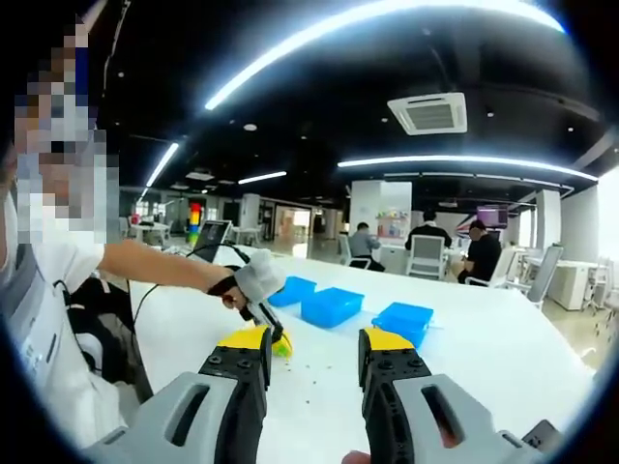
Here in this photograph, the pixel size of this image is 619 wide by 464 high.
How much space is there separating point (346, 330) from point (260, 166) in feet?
16.576

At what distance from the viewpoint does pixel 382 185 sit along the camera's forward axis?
4286mm

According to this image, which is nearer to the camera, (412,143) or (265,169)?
(412,143)

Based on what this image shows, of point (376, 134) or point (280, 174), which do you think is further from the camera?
point (280, 174)

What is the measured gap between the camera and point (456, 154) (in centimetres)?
296.3

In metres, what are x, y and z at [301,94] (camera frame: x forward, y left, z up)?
(2.199, 0.165, 1.807)

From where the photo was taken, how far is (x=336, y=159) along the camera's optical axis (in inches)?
169.74

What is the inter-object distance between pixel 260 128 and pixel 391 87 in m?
2.260

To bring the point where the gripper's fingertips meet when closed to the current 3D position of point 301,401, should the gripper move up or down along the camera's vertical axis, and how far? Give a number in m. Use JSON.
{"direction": "down", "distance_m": 0.187}

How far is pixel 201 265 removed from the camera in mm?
319

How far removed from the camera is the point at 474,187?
13.525ft

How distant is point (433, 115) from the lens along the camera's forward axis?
6.085ft

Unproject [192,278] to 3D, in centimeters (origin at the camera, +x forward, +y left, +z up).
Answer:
(30.6, 21.1, -7.9)

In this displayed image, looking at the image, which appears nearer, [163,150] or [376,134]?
[376,134]

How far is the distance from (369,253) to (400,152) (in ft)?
6.891

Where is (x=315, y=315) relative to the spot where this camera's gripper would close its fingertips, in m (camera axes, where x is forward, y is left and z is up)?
(0.368, 0.007, -0.155)

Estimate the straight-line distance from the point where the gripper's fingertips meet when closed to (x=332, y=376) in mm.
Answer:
247

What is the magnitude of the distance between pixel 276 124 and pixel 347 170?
7.761ft

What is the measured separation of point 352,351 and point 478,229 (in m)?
2.173

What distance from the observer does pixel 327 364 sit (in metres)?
0.319

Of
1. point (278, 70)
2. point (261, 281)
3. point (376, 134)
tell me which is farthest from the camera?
point (376, 134)

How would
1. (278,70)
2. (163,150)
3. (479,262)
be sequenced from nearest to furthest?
(479,262) → (278,70) → (163,150)

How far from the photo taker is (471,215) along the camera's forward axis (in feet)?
13.805

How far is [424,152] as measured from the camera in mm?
3273

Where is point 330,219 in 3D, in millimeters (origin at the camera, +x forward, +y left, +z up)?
(4794, -383, 326)

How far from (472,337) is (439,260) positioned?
223.5 centimetres

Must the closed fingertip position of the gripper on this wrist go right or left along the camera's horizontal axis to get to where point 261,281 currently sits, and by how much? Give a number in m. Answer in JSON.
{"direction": "left", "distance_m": 0.095}
